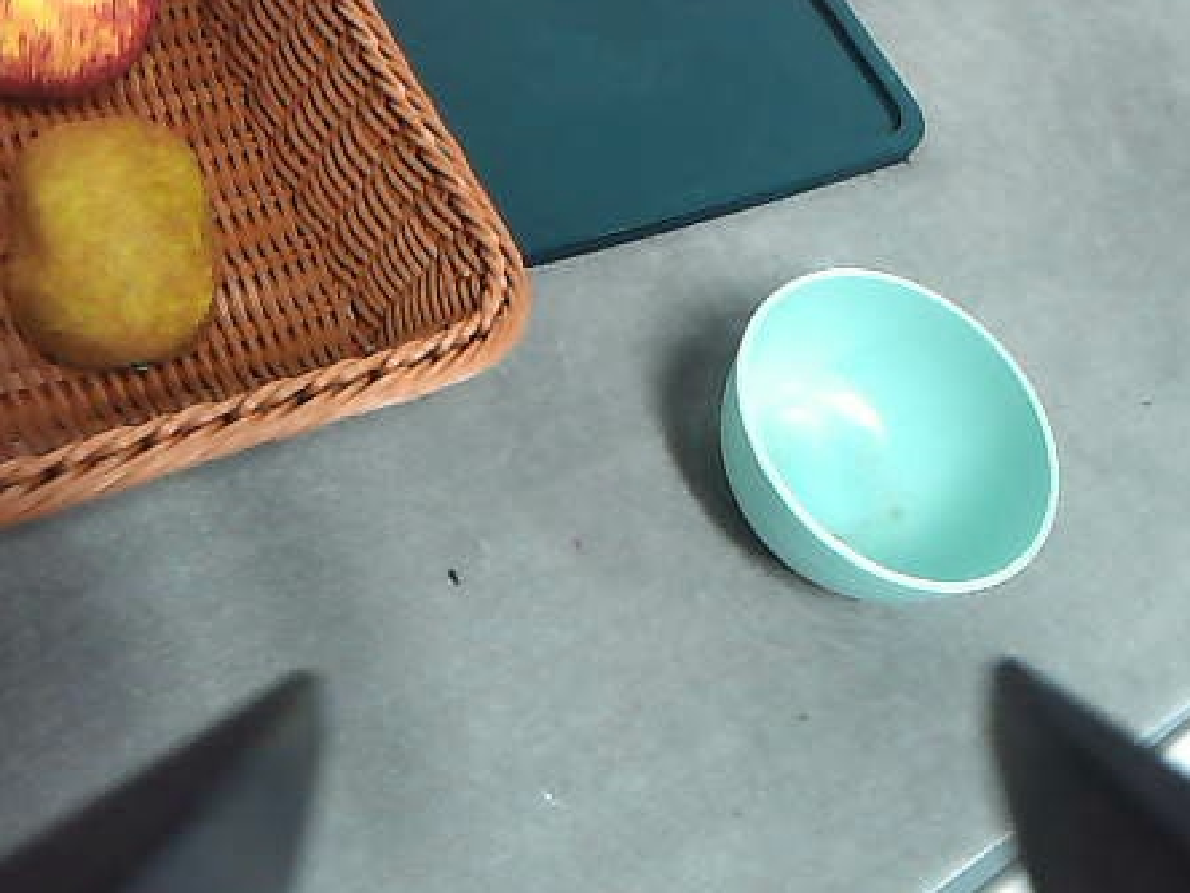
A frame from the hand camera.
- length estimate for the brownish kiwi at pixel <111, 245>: 6.9 centimeters
